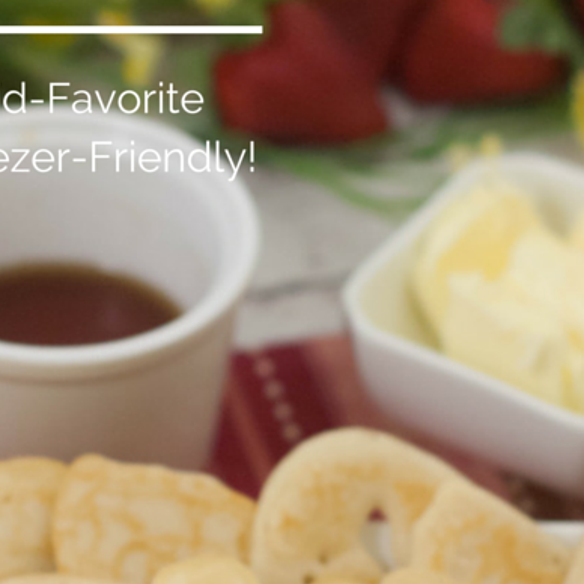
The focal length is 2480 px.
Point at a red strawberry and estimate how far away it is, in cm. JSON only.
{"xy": [298, 83], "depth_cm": 64.9}
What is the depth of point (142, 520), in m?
0.483
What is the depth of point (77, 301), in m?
0.560
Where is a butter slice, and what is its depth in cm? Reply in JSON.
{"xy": [471, 243], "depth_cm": 57.0}
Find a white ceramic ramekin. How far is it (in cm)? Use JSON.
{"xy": [69, 223], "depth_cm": 56.0}
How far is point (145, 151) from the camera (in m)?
0.545
